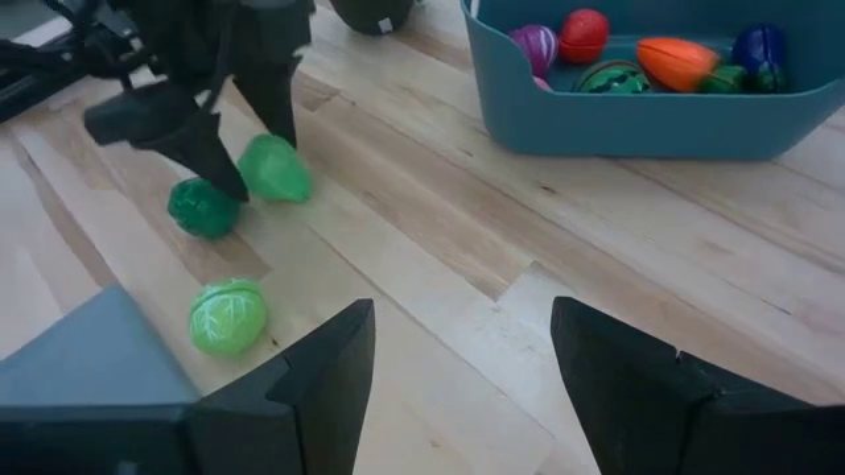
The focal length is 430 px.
Only counting the approach direction, the grey-blue slab at (98,362) is forward of the fingertip plane by 14.3 cm.
Depth-wise, along the approach, the light green toy at (227,308) lies in front of the fingers by 14.0 cm.
Centering the claw on the grey-blue slab at (98,362) means moving it 23.1 cm to the left and 12.3 cm down.
From the fingertips, the distance to the dark green broccoli-like toy at (203,210) comes to 28.2 cm.
Seen from the wrist camera, the light green toy at (227,308) is offset from the fingertips by 13.4 cm to the left.
